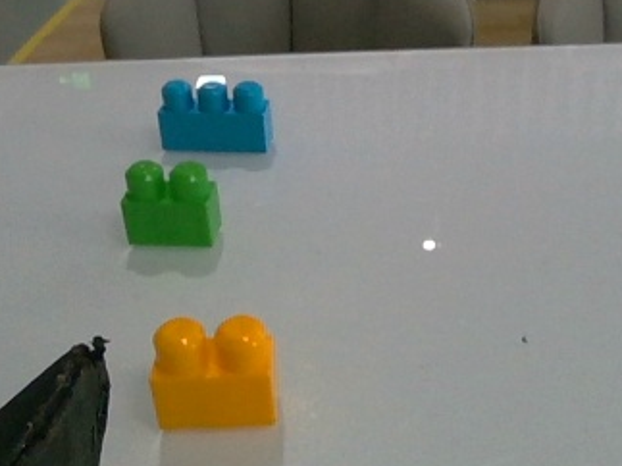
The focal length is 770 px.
What gripper opening do I need for the yellow block (inches)?
2.5 inches
